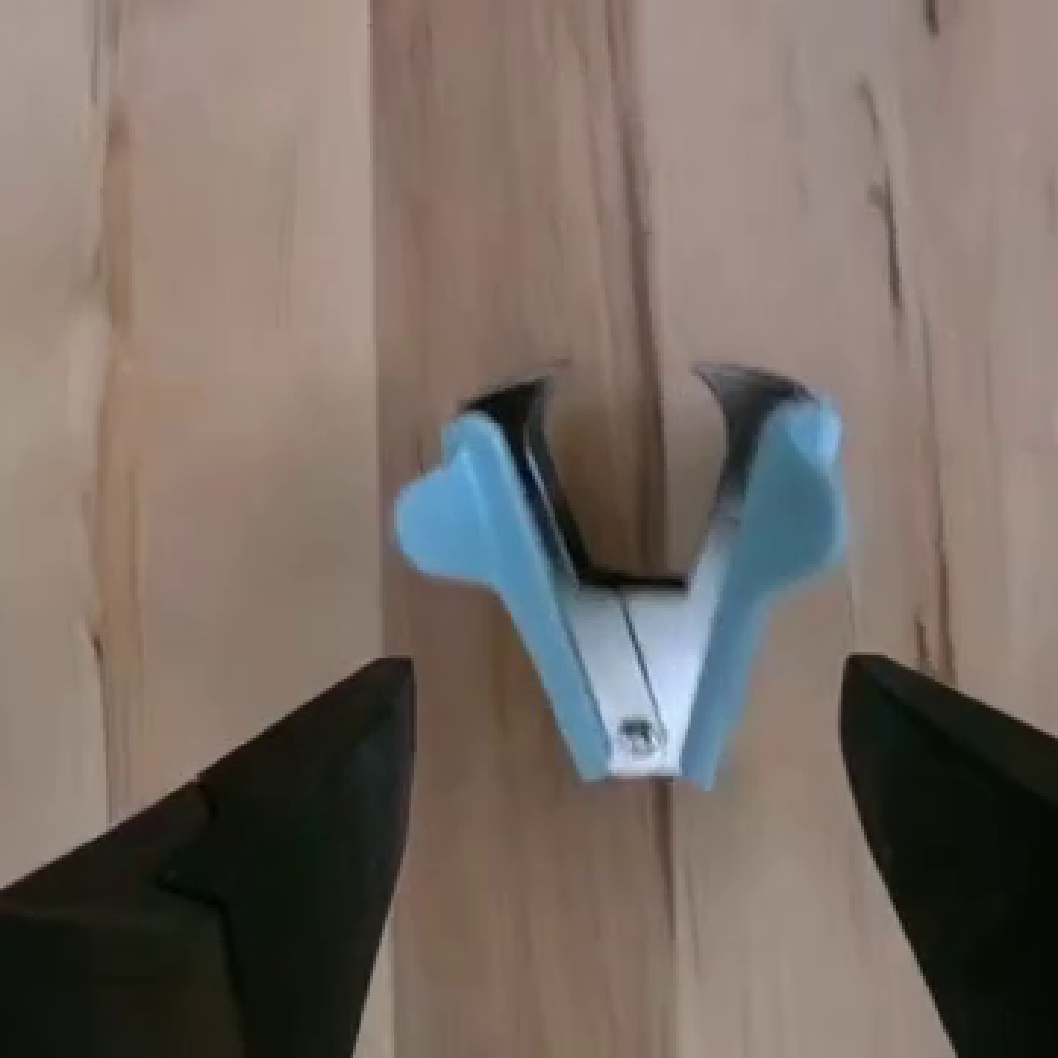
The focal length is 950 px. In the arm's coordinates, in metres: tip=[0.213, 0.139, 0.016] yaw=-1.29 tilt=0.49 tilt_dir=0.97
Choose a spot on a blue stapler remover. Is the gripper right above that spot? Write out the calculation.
Blue stapler remover: at (609, 586)
Going straight down, the gripper lands at: (670, 673)
Error right in the picture ≈ -0.008 m
Error up in the picture ≈ 0.012 m
Picture right, in the arm's axes = (cos(yaw), sin(yaw)) = (cos(-1.29), sin(-1.29)) = (0.277, -0.961)
Picture up, in the arm's axes = (-sin(yaw), cos(yaw)) = (0.961, 0.277)
Move = error right * picture right + error up * picture up = -0.008 * (0.277, -0.961) + 0.012 * (0.961, 0.277) = (0.009, 0.011) m
New position = tip + move = (0.213, 0.139) + (0.009, 0.011) = (0.222, 0.150) m
Length of the move = sqrt(0.009^2 + 0.011^2) = 0.014 m
Lined up (within 0.02 m)? 0.014 < 0.02, so yes
